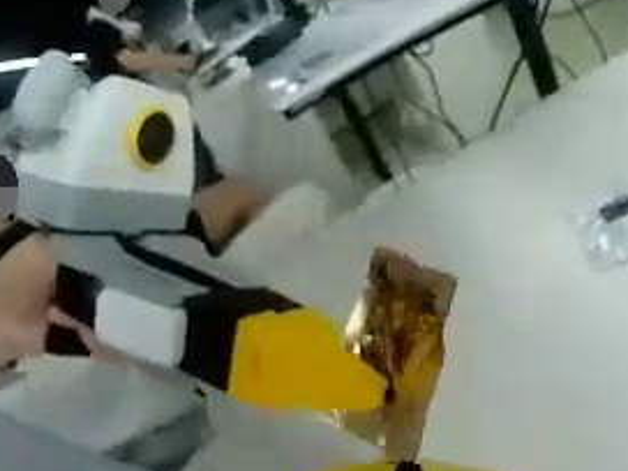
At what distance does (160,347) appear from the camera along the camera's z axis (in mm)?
151

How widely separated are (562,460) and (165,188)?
0.675ft

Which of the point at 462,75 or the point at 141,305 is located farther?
the point at 462,75

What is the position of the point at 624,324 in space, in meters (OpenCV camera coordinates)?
(0.146, 0.043, 0.196)

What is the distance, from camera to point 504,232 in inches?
12.00

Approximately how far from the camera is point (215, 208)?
4.514 feet

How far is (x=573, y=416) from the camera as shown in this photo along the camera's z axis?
0.177 m

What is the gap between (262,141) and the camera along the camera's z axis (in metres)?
1.788

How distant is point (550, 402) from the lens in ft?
0.623

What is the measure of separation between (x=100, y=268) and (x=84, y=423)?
0.414 m

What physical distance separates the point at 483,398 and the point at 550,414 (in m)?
0.036

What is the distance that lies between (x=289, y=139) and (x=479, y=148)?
1419mm

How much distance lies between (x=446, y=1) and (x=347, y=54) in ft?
0.323

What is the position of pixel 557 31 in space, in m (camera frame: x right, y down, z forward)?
(1.529, -1.367, 2.713)

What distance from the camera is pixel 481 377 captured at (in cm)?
22.4

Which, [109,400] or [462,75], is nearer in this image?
[109,400]

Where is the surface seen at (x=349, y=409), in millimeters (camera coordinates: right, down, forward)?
(10, 54, 146)

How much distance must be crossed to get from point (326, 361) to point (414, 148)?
1976 mm

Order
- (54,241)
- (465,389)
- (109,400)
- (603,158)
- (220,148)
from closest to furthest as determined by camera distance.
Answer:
(54,241)
(465,389)
(603,158)
(109,400)
(220,148)

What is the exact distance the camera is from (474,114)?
1.966 m

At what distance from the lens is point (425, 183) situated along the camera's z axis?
41.3 cm

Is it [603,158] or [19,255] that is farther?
[603,158]

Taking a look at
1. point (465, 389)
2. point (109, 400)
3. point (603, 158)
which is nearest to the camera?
point (465, 389)
